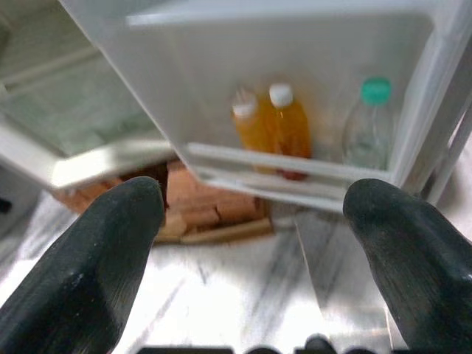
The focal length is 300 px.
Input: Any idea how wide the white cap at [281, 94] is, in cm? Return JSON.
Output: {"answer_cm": 3.0}
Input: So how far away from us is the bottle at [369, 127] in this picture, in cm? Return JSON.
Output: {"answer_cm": 40.7}
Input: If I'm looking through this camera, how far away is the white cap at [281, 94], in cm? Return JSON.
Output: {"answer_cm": 39.6}
